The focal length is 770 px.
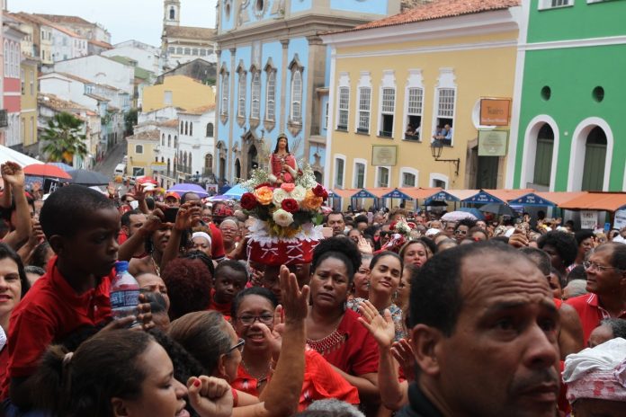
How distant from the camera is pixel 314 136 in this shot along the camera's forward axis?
35562 millimetres

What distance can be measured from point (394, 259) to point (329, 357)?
144 centimetres

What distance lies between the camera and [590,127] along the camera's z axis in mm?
20266

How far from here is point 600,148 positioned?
20.1 m

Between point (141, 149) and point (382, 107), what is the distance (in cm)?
5189

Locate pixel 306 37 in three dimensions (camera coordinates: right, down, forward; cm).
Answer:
(-32, -801, 3594)

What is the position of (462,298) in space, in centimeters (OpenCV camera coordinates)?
(41, 25, 213)

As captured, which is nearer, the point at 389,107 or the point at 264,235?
the point at 264,235

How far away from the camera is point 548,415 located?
2049mm

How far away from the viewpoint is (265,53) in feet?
133

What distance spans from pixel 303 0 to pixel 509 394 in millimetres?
35618

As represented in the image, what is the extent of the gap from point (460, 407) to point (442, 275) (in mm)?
367

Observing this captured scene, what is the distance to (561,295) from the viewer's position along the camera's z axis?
21.1 feet

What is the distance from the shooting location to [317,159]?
35.1 metres

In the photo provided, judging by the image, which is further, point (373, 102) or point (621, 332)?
point (373, 102)

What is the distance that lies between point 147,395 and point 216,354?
815 mm

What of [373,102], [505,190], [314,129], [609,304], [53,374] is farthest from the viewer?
[314,129]

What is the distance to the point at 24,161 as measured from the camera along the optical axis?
15.9 meters

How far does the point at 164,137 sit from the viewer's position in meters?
75.6

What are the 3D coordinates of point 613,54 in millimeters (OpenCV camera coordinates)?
(7577, -3885, 19359)

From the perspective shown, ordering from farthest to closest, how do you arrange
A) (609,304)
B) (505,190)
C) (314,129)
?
(314,129) → (505,190) → (609,304)

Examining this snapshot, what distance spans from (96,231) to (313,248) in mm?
2919

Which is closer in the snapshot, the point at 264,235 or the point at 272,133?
the point at 264,235
